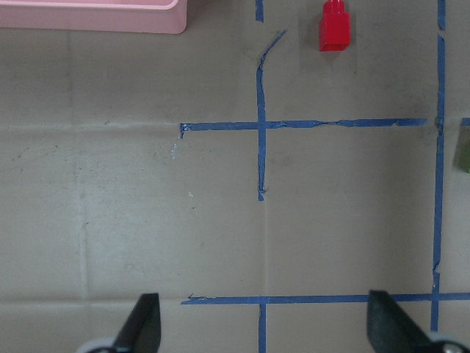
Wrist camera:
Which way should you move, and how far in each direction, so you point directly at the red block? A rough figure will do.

Right 11 centimetres, then up 22 centimetres.

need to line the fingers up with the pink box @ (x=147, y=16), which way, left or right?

Left.

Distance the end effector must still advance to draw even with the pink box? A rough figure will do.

24 centimetres.

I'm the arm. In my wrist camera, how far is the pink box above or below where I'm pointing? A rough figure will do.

Up 22 centimetres.

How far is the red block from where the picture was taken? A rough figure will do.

42 centimetres.

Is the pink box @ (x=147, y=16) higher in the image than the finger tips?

Yes.

